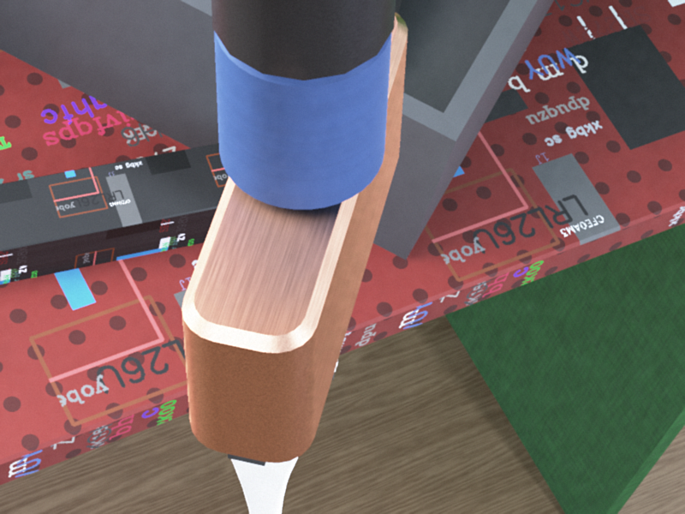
the spot at pixel <539, 19> depth estimate (cm): 117.5
the spot at pixel <154, 170> / the spot at pixel <577, 163> distance (cm): 27.2
the spot at pixel <91, 76> camera distance (cm): 110.4
distance from the spot at pixel <91, 76> to the spot at pixel <539, 19> (cm): 28.2
